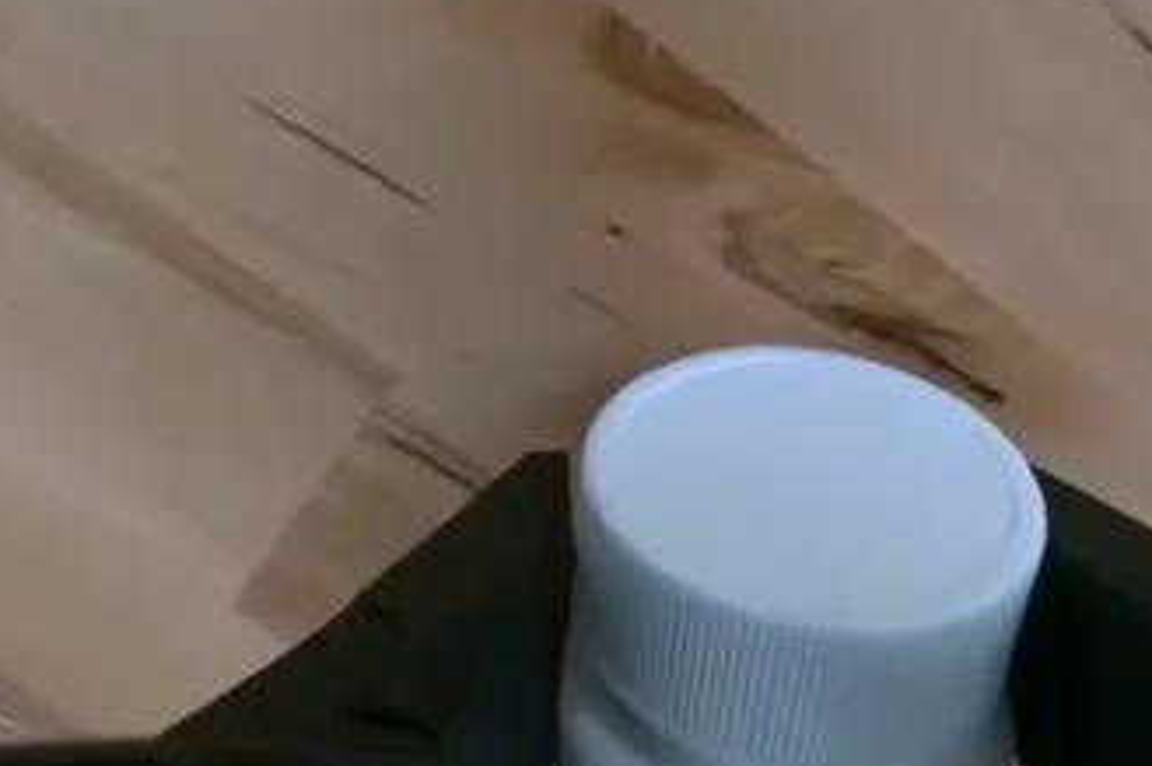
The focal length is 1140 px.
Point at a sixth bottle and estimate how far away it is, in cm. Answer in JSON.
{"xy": [810, 561], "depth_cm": 8.4}
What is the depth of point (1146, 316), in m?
0.094
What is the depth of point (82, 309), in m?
0.115
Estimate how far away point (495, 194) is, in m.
0.100
